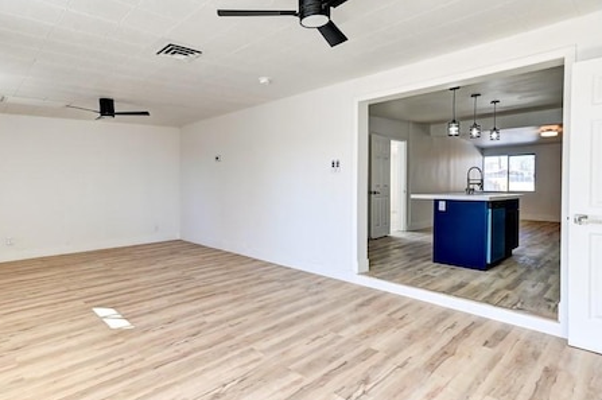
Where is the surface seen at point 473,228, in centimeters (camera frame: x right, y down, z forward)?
(237, 38, 518)

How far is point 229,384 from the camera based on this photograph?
2.34 metres

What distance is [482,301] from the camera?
3833 millimetres

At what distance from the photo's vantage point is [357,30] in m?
3.03

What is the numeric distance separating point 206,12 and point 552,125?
8271 mm

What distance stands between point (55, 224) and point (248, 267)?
3955 millimetres

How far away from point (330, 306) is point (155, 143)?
5.77m

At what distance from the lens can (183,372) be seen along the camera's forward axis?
246 centimetres

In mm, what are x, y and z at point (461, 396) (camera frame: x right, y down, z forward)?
(953, 1178, 2268)

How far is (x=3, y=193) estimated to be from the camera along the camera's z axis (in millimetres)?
5943

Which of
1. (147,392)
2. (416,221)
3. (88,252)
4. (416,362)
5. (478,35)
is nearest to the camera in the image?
(147,392)

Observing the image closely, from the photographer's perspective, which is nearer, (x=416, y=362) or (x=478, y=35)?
(x=416, y=362)

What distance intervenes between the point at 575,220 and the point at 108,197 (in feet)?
24.3

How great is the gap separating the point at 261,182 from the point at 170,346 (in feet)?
11.5

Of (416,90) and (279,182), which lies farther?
(279,182)

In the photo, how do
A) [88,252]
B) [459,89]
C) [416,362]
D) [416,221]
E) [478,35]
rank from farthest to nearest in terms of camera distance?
[416,221] > [88,252] > [459,89] > [478,35] > [416,362]

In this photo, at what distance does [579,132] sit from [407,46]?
1572mm

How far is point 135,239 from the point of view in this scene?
7.53 meters

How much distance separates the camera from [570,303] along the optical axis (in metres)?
2.98

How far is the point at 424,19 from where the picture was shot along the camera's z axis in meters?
2.88

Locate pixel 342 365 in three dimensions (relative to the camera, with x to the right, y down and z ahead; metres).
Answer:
(0.28, 1.17, 2.61)

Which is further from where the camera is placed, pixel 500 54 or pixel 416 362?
pixel 500 54

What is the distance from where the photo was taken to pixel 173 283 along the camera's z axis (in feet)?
15.2
